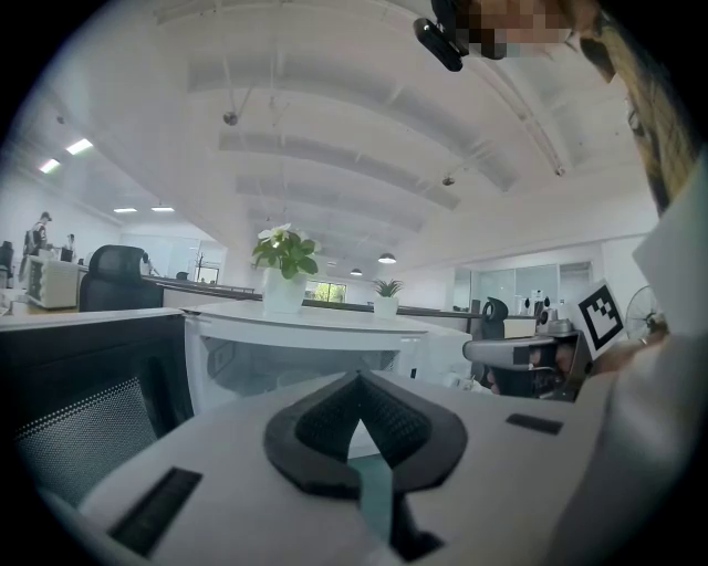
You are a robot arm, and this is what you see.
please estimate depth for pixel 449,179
Approximately 211 cm

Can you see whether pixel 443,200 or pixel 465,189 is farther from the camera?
Pixel 443,200

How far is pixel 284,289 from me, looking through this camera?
Approximately 24 cm

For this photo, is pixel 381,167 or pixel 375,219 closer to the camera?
Pixel 381,167

